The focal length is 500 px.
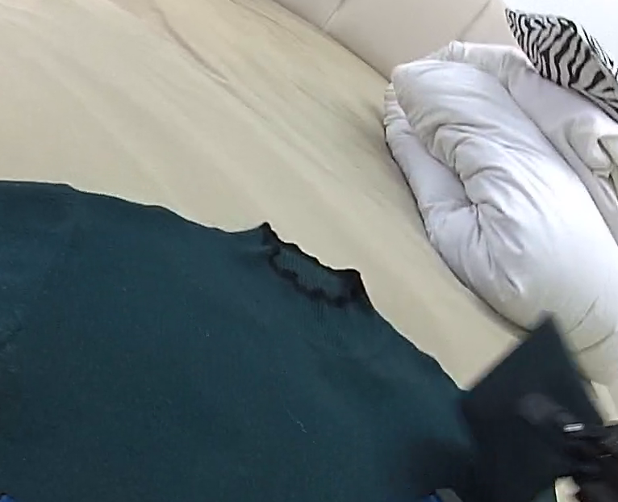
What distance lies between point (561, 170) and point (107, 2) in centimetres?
68.8

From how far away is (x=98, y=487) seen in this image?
161 mm

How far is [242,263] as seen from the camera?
342 mm

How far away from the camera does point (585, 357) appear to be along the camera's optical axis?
0.81 m

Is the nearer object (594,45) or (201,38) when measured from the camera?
(594,45)

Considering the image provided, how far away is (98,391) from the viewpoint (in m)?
0.19

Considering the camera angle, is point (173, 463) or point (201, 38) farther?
point (201, 38)

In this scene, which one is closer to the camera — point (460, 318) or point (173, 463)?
point (173, 463)

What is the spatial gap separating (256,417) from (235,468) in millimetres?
36

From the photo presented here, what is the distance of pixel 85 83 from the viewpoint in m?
0.38

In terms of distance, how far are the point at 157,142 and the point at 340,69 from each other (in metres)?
1.09

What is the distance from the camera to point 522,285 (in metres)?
0.66

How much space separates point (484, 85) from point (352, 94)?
46.2cm

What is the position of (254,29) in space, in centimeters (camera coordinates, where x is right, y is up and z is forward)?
(-10.5, 52.4, 108.1)

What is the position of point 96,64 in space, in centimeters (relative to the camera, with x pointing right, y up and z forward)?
(-19.3, 18.8, 42.4)

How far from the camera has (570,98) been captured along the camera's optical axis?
70.3 centimetres

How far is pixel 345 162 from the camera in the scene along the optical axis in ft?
2.42
